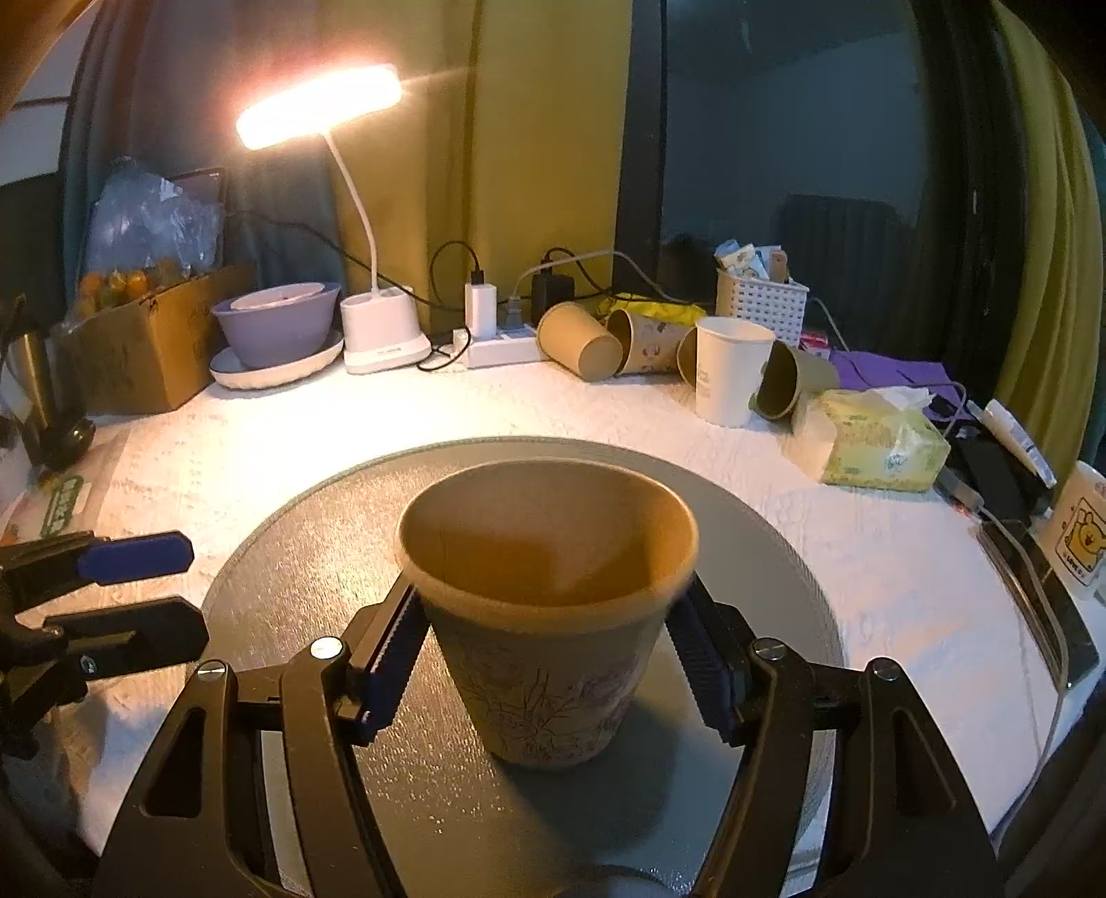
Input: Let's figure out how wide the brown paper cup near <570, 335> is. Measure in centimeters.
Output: 5.8 cm
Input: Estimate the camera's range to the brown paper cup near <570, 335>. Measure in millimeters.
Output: 420 mm
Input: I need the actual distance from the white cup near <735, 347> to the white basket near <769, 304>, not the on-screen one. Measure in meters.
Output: 0.181 m
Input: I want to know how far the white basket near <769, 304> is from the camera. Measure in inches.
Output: 16.6 in
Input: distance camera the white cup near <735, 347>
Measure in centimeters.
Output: 30.6 cm
